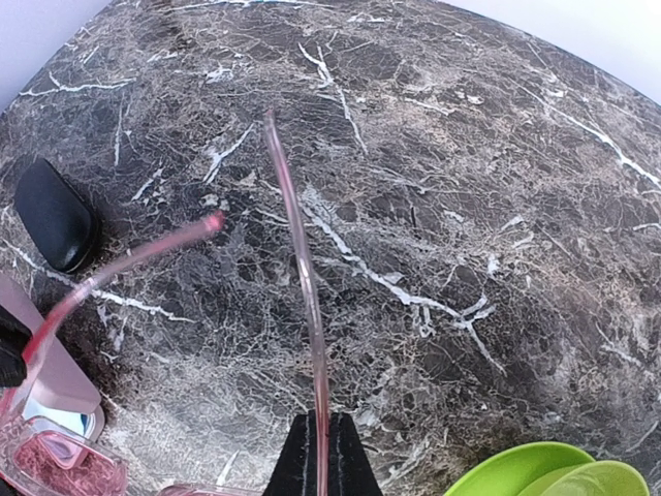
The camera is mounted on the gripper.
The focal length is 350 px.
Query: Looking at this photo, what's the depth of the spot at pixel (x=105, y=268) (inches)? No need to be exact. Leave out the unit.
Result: 10
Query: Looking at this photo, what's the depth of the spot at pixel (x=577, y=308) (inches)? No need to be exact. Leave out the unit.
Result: 9
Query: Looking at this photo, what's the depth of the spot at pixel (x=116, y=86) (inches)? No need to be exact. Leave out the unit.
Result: 14
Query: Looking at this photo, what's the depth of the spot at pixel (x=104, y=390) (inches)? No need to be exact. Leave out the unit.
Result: 9
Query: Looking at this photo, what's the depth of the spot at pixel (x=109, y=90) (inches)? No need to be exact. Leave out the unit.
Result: 14
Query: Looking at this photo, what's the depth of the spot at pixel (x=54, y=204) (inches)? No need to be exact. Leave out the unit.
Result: 10
